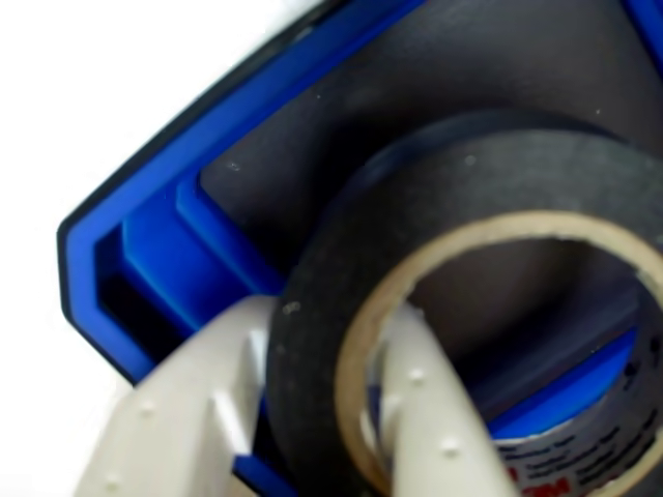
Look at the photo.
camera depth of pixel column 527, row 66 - 0.128 m
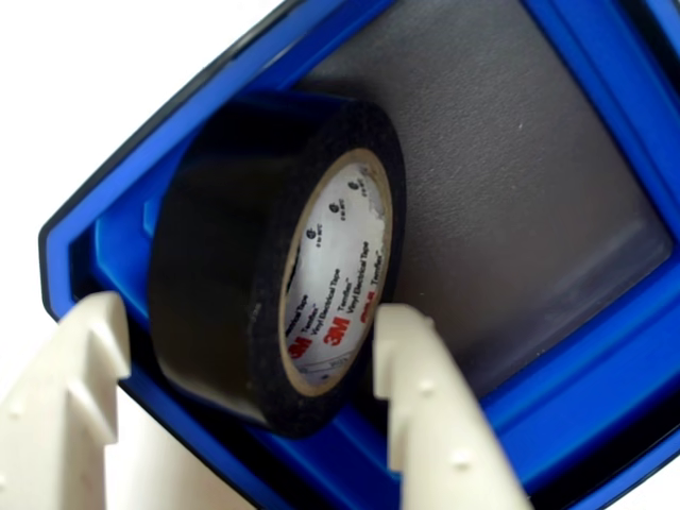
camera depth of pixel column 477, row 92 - 0.134 m
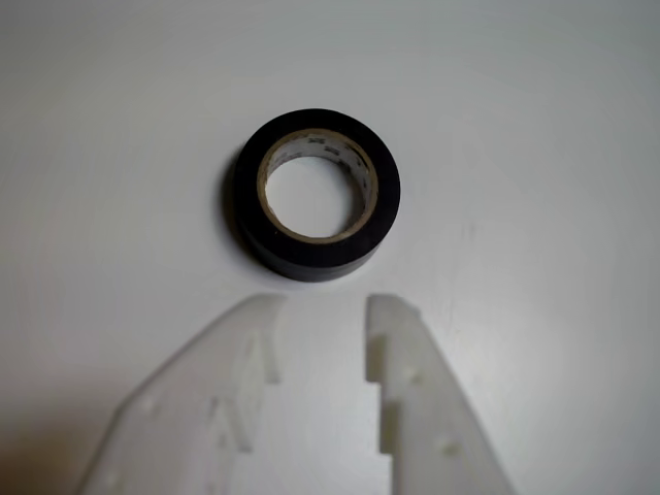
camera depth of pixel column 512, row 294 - 0.125 m
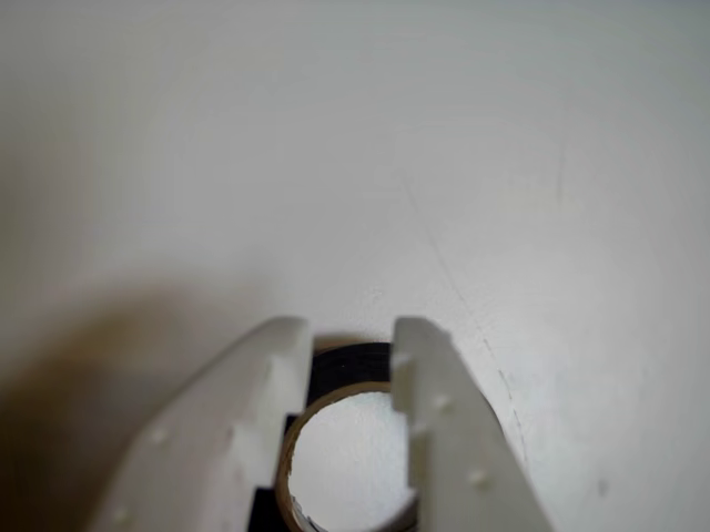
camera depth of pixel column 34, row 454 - 0.130 m
